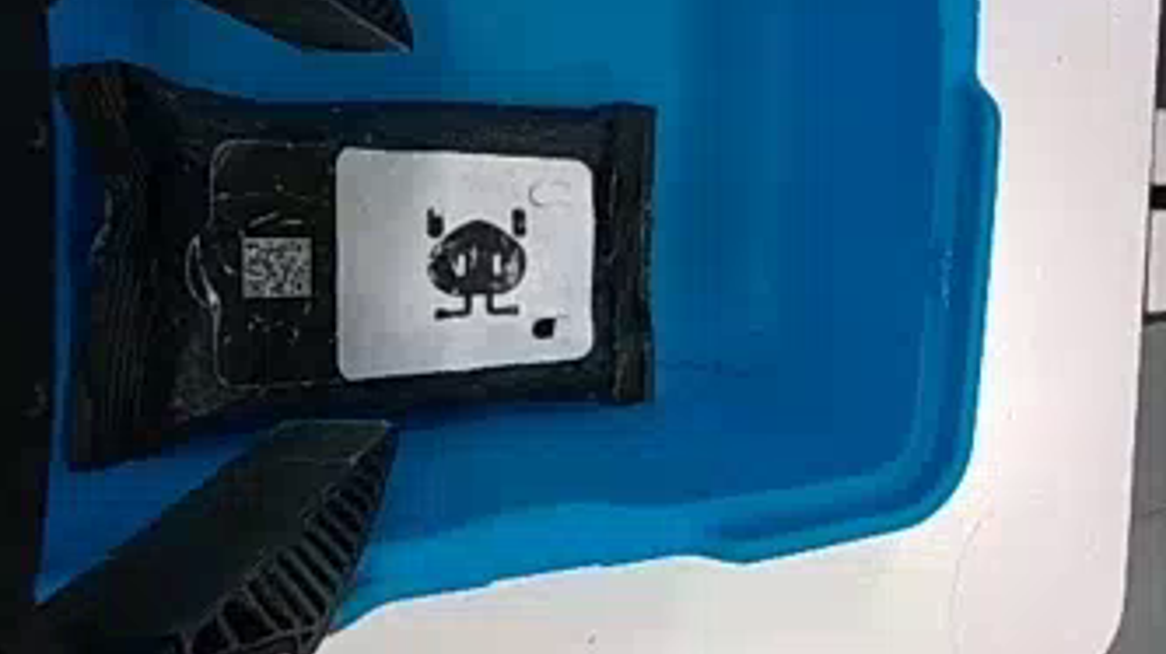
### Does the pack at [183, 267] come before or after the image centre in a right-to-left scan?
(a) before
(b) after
b

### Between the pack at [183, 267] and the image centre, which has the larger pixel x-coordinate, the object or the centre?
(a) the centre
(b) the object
a

